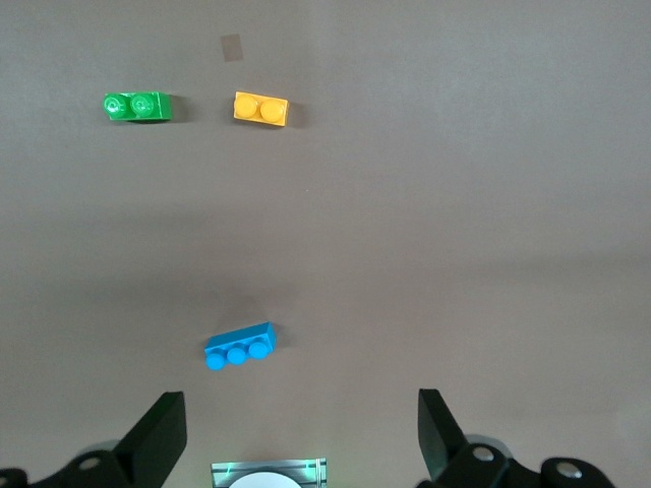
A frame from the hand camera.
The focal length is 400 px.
(1) In image terms, is the needed movement of the yellow block at pixel (x=251, y=107) to the left or to the right to align it with the gripper? Format: JSON
Solution: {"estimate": "right"}
(2) Tell me: right or left, which direction moves the gripper away from the green brick at pixel (x=138, y=106)? Format: JSON
Solution: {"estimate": "right"}
(3) To get the green brick at pixel (x=138, y=106) over to the blue brick at pixel (x=236, y=346), would it have to go right or left in the image? Format: JSON
Solution: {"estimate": "right"}
(4) Starting at the blue brick at pixel (x=236, y=346) in the picture, would you move down or up to reach the yellow block at pixel (x=251, y=107)? Format: JSON
Solution: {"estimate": "up"}
(5) Which vertical direction in the frame gets the blue brick at pixel (x=236, y=346) over to the green brick at pixel (x=138, y=106)? Format: JSON
Solution: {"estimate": "up"}
